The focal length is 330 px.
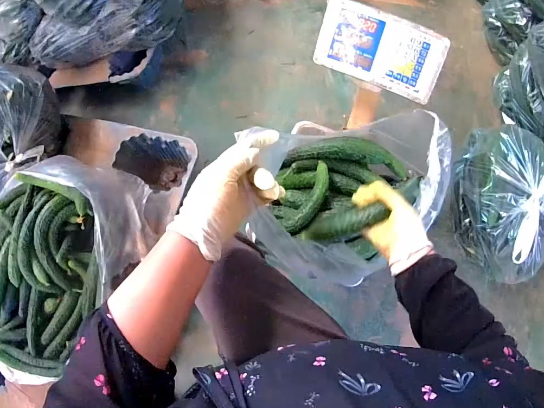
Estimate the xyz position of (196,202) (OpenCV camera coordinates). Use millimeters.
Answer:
(-78, -2, 341)

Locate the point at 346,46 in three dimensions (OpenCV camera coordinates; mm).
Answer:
(141, -307, 581)

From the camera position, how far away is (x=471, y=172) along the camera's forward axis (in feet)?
2.124

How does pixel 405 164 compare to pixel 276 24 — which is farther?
pixel 276 24

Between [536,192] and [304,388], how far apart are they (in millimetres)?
636

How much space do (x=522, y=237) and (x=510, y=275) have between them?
11.8 cm

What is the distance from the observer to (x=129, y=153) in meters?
0.881

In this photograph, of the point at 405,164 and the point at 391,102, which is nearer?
the point at 405,164

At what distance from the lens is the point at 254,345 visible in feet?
1.281

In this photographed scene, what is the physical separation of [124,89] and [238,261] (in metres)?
1.019

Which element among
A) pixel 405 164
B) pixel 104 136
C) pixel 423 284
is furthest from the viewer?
pixel 104 136

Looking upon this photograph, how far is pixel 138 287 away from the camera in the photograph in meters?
0.275

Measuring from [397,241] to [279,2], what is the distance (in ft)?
3.393

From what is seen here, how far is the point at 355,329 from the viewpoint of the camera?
793 millimetres

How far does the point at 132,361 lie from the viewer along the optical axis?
0.244 metres

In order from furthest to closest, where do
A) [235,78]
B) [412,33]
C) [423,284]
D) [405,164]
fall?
[235,78]
[405,164]
[412,33]
[423,284]

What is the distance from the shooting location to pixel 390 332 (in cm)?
78.7

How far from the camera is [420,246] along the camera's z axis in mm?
412

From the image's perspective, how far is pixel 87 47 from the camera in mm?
824

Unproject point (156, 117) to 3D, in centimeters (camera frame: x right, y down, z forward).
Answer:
(-38.7, -29.8, 104.8)

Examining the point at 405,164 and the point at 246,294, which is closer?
the point at 246,294

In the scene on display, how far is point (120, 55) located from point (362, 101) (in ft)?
2.590

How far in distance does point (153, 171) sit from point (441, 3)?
4.072 feet
